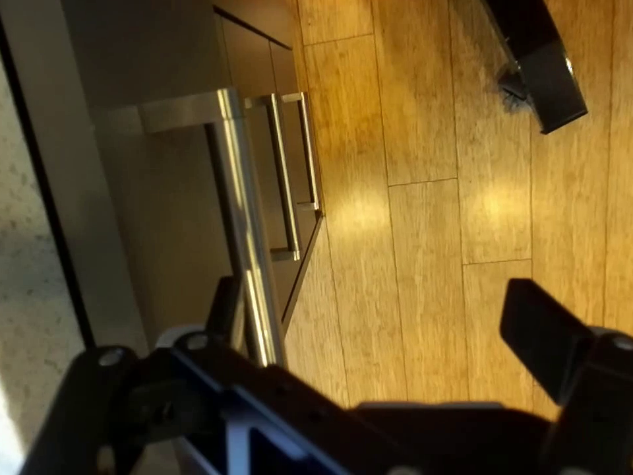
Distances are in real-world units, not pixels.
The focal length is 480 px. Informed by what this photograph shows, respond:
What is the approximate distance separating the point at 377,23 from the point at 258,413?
3.101 ft

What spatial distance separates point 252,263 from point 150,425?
0.251 ft

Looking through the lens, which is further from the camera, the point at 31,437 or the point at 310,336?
the point at 310,336

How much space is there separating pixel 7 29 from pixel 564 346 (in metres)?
0.173

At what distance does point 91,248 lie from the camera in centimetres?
14.5

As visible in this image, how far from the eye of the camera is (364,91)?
0.950 meters

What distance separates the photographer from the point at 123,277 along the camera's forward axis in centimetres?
14.5

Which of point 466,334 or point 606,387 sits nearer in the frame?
point 606,387

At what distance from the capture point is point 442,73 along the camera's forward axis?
3.061 feet

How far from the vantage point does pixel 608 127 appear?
3.083 ft

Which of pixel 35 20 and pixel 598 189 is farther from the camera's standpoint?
pixel 598 189

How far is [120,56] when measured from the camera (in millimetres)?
155

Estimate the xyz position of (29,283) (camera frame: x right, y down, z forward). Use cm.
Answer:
(-8.2, 1.3, 13.3)

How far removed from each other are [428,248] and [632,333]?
0.447 metres

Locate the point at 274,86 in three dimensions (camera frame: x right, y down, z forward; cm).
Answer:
(-5.6, -20.1, 64.0)

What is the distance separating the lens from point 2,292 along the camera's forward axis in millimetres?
123

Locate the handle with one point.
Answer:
[246, 218]

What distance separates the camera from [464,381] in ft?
3.605
